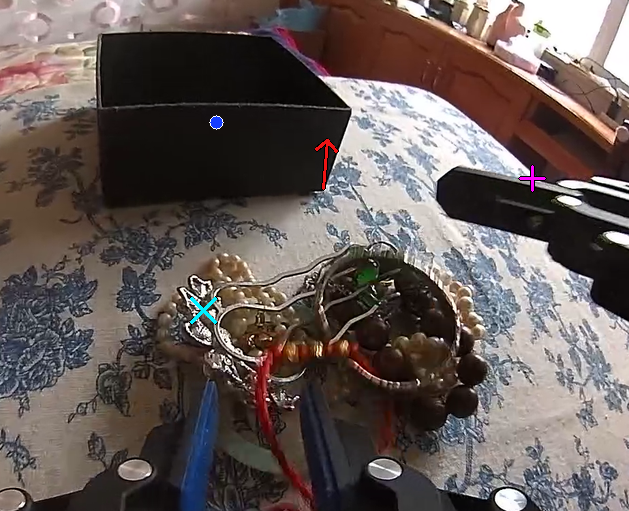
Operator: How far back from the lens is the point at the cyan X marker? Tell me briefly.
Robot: Maybe 147 millimetres.
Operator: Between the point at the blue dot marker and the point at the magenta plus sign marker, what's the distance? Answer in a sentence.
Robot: My estimate is 341 millimetres.
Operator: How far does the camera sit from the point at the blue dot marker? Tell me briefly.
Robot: 184 millimetres or so.
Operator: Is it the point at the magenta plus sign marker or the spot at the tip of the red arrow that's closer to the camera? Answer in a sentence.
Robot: Pretty sure it's the spot at the tip of the red arrow.
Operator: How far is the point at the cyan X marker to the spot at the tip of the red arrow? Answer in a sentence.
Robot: My estimate is 119 millimetres.
